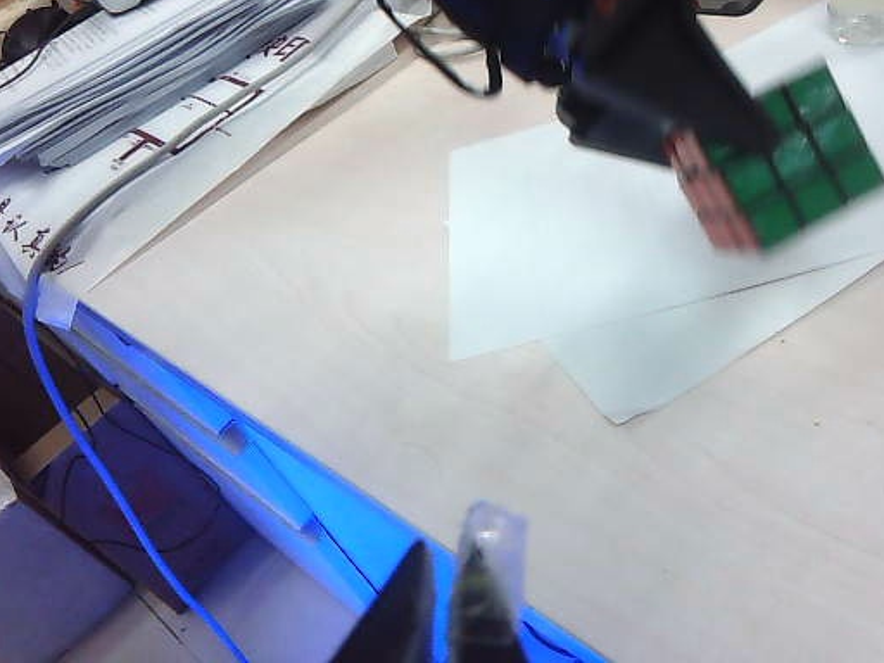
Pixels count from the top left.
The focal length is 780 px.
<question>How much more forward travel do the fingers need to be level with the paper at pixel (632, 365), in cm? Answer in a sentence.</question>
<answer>Moving straight along its axis, the tool tip reaches the level of the paper at pixel (632, 365) after 23.5 cm.</answer>
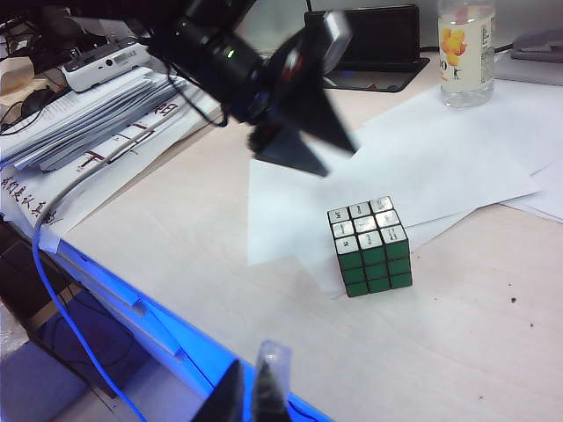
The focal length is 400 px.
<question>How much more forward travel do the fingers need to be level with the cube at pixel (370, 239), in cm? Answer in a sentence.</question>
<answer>Moving straight along its axis, the tool tip reaches the level of the cube at pixel (370, 239) after 20.4 cm.</answer>
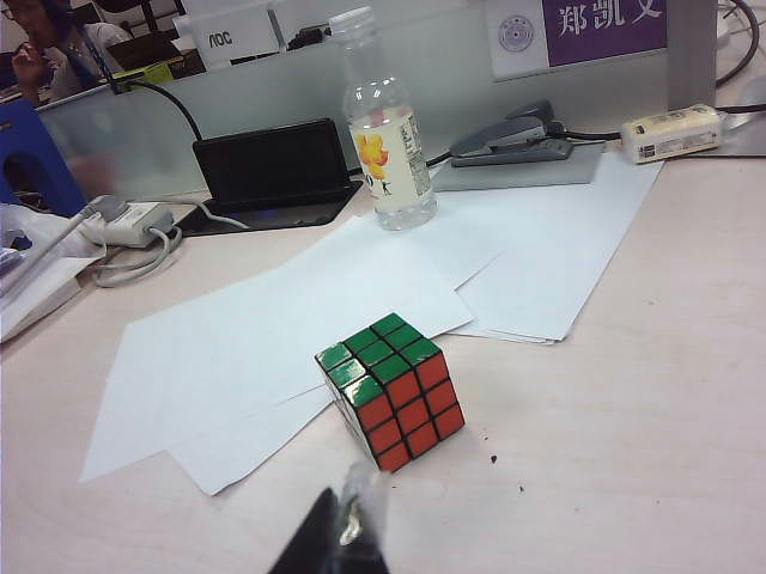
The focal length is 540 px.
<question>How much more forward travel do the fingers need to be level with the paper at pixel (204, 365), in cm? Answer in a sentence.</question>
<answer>Moving straight along its axis, the tool tip reaches the level of the paper at pixel (204, 365) after 28.5 cm.</answer>
